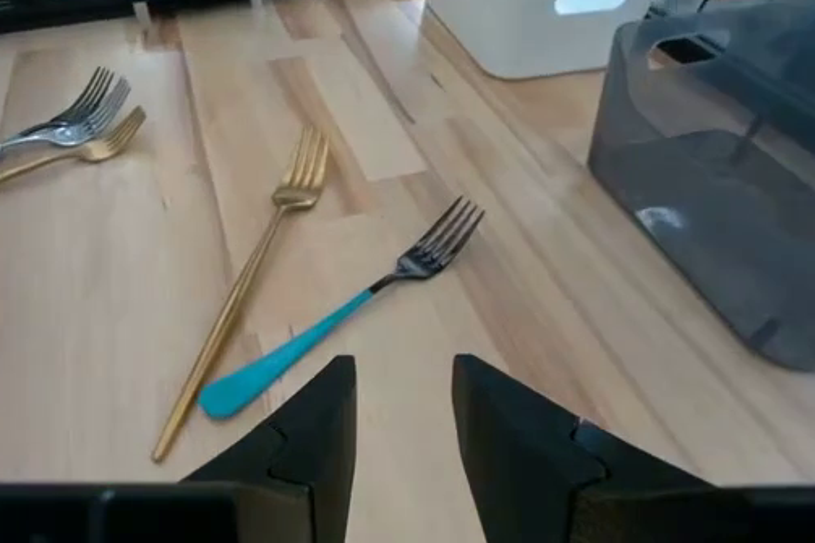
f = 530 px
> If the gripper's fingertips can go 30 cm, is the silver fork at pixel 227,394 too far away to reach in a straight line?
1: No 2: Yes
1: No
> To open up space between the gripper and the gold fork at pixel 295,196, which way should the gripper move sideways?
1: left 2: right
2: right
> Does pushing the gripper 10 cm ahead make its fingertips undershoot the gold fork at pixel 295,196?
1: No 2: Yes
2: Yes
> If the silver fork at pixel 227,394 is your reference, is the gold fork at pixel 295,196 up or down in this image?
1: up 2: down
1: up
